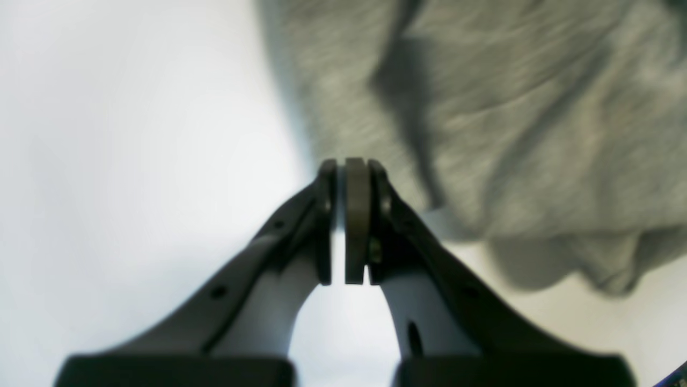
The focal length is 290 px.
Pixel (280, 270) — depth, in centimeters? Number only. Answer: 7.4
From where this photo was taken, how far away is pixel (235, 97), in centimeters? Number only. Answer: 14.8
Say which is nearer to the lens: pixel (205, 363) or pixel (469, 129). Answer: pixel (205, 363)
